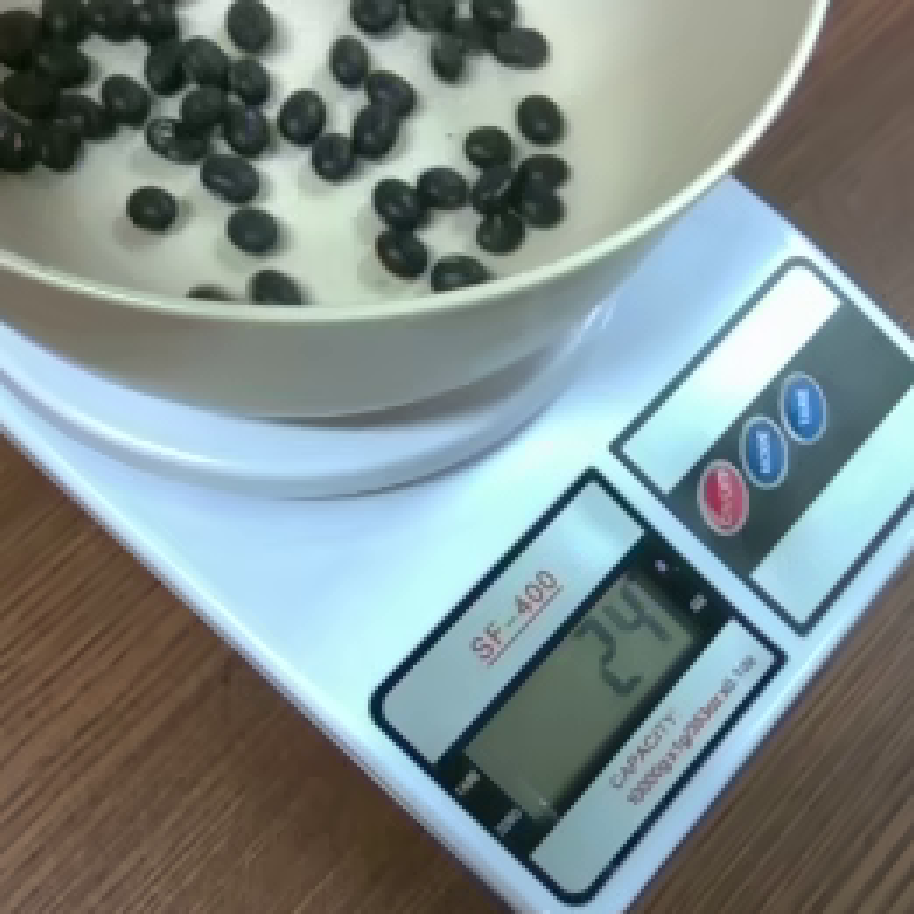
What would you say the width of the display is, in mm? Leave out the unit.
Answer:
20
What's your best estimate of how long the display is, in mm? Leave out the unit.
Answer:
50
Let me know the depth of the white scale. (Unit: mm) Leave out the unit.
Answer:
223
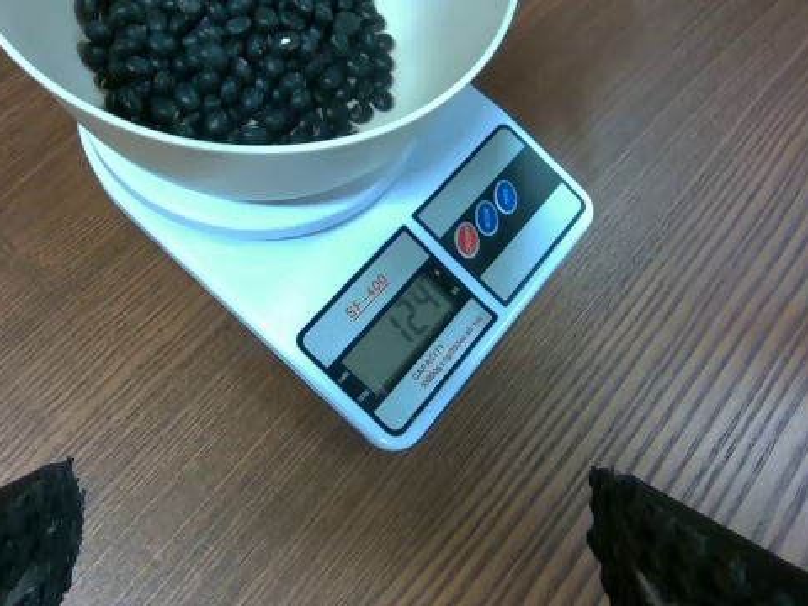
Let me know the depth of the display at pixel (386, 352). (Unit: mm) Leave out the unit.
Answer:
217
